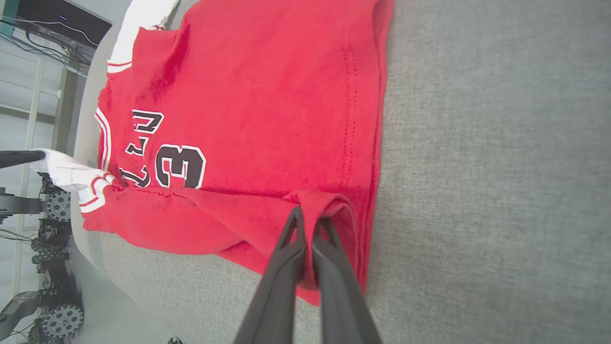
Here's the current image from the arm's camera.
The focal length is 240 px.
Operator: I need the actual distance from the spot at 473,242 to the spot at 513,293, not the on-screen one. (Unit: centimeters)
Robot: About 2.3 cm.
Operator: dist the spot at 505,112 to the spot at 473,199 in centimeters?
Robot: About 3.7 cm.
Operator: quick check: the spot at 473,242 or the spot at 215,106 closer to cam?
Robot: The spot at 473,242.
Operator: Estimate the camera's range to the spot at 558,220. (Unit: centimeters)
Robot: About 8.1 cm.
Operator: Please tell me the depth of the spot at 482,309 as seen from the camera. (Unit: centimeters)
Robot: About 9.2 cm.
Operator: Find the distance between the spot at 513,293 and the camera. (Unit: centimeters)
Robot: About 8.7 cm.
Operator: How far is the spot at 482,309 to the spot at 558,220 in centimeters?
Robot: About 4.4 cm.
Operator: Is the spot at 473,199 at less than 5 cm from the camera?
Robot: No.
